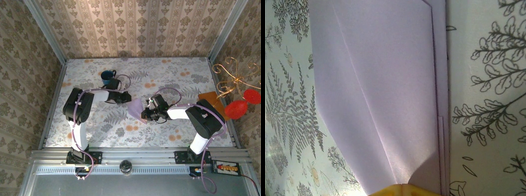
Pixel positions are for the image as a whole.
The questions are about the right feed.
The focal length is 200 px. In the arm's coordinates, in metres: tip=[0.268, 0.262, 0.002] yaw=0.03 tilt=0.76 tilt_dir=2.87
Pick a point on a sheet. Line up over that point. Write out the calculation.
Sheet: at (379, 84)
Spot straight below the gripper: (405, 192)
Error right in the picture ≈ -0.012 m
Error up in the picture ≈ 0.051 m
Picture right, in the arm's axes = (cos(yaw), sin(yaw)) = (cos(0.03), sin(0.03)) = (1.000, 0.030)
Picture up, in the arm's axes = (-sin(yaw), cos(yaw)) = (-0.030, 1.000)
Move = error right × picture right + error up × picture up = -0.012 × (1.000, 0.030) + 0.051 × (-0.030, 1.000) = (-0.014, 0.051) m
New position = tip + move = (0.268, 0.262) + (-0.014, 0.051) = (0.254, 0.313) m
Distance to move = √((-0.014)² + 0.051²) = 0.053 m
Lined up to begin with (within 0.02 m)? 0.053 ≥ 0.02, so no
